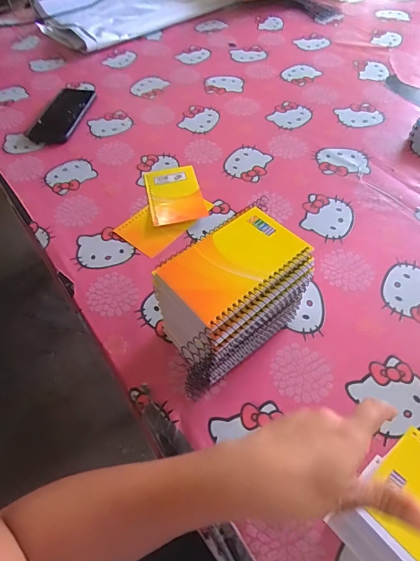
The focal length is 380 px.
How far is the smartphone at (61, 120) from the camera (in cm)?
70.6
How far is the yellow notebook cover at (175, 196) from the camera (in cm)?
58.0
